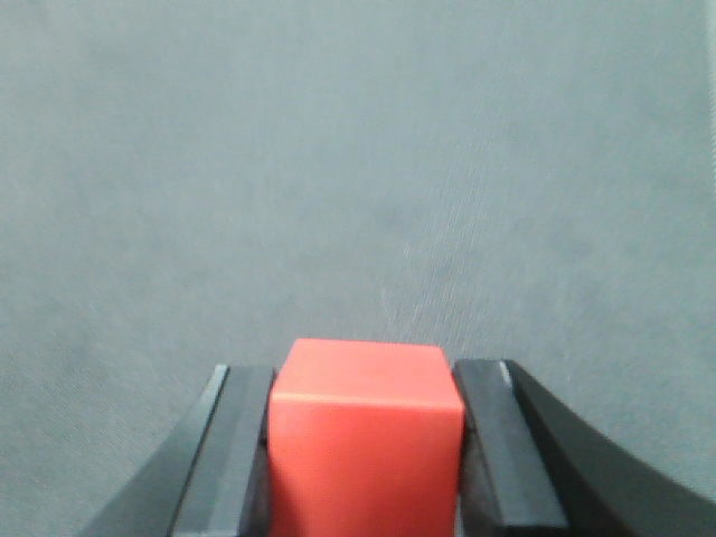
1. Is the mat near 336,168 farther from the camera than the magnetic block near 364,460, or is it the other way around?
the mat
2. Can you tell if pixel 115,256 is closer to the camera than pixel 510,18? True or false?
true
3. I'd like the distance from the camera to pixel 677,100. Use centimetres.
46.7 centimetres
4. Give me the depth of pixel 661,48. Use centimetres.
51.0 centimetres
